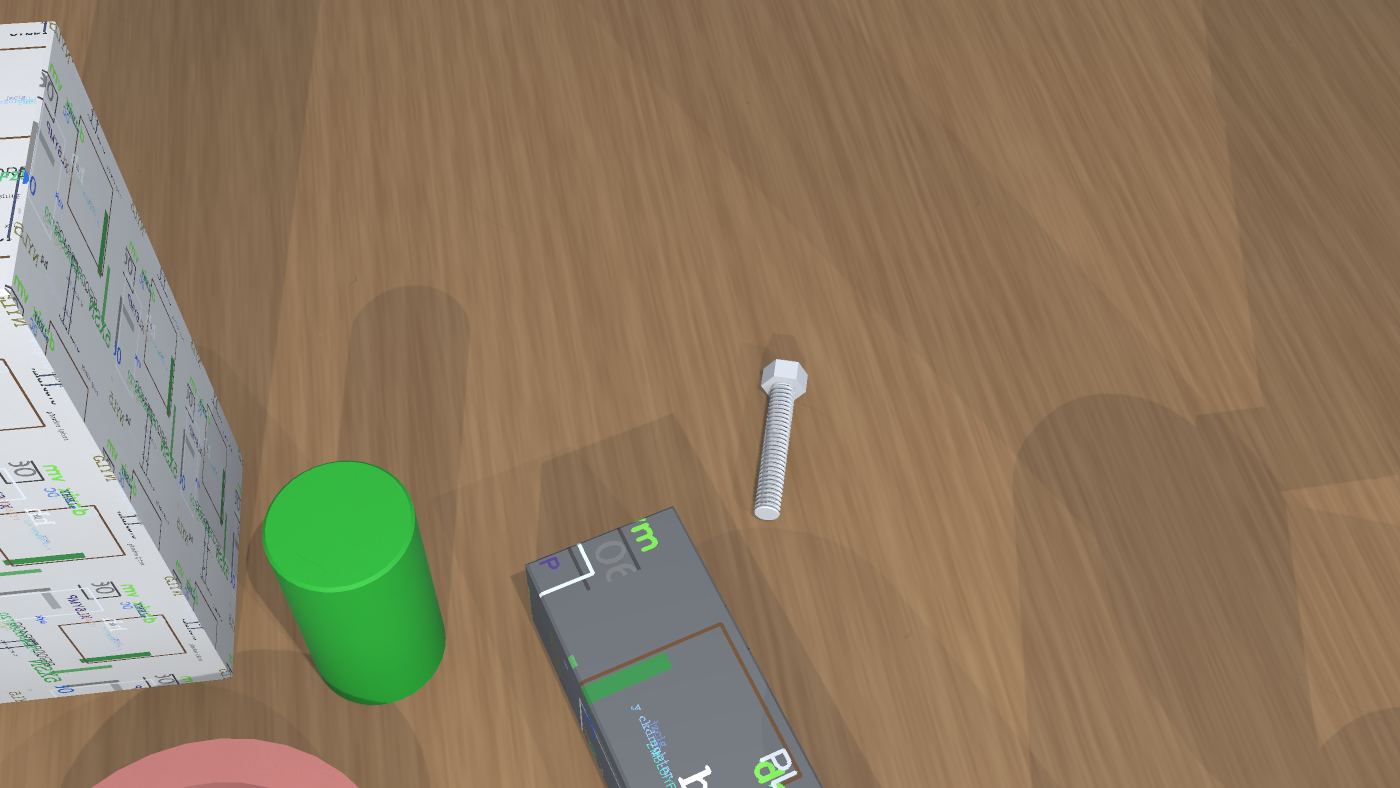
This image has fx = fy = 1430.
Question: Range to the cylinder at pixel [357, 580]?
Answer: 34.2 centimeters.

Question: Range to the point at [537, 611]?
Answer: 39.8 centimeters.

Question: Range to the bolt at pixel [777, 432]?
Answer: 44.5 centimeters.

